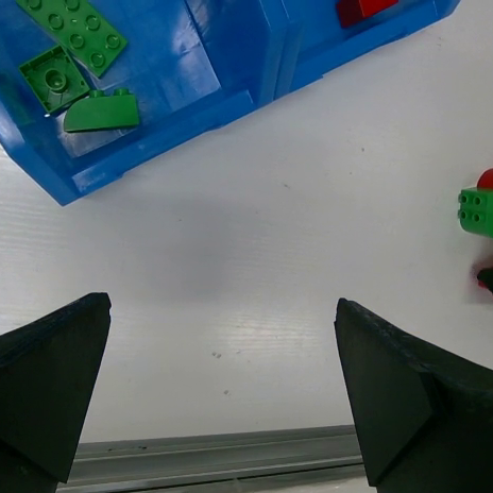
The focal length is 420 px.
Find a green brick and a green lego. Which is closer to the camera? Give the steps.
Green brick: at (481, 206), depth ≈ 39.0 cm
Green lego: at (53, 77), depth ≈ 26.8 cm
Comparison: 26.8 < 39.0
Closer to the camera: green lego
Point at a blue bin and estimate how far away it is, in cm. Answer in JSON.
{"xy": [202, 63], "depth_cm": 30.4}
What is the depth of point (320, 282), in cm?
38.6
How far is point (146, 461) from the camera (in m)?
0.386
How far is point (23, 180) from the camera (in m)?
0.293
